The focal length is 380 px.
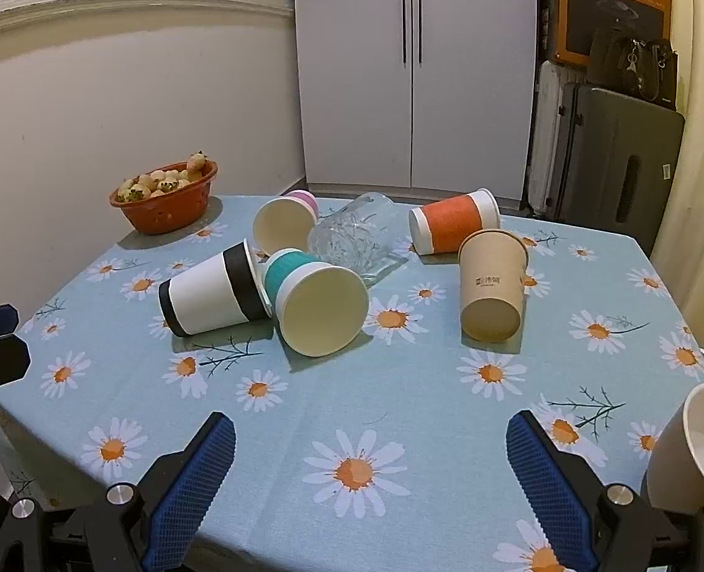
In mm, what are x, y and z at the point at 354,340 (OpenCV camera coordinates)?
(2, 46, 323)

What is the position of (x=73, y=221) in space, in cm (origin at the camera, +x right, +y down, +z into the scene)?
(-61.8, -15.7, 67.3)

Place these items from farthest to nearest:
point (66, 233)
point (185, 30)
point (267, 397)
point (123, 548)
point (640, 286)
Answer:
point (185, 30)
point (66, 233)
point (640, 286)
point (267, 397)
point (123, 548)

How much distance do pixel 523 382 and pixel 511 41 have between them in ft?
4.934

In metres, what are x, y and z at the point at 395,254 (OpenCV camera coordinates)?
(0.050, -0.036, 0.440)

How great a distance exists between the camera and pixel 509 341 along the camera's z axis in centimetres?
31.0

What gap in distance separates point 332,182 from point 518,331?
1575 mm

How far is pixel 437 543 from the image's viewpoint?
0.174 meters

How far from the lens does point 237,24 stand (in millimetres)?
1077

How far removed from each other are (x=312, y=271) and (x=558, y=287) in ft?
0.893

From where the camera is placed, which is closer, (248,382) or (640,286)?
(248,382)

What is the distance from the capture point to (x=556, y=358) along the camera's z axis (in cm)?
28.7

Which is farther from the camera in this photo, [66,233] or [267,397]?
[66,233]

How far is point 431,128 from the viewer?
1515 mm

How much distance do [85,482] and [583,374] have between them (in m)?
0.422

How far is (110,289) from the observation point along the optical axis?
0.421m

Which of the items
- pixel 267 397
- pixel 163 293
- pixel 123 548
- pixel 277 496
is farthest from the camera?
pixel 163 293

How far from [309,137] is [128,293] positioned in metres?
1.453

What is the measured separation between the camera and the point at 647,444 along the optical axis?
0.662 ft

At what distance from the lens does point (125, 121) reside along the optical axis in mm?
762

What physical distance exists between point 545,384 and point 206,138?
1178 mm

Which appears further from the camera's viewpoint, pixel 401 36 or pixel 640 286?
pixel 401 36

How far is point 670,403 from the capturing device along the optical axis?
227mm
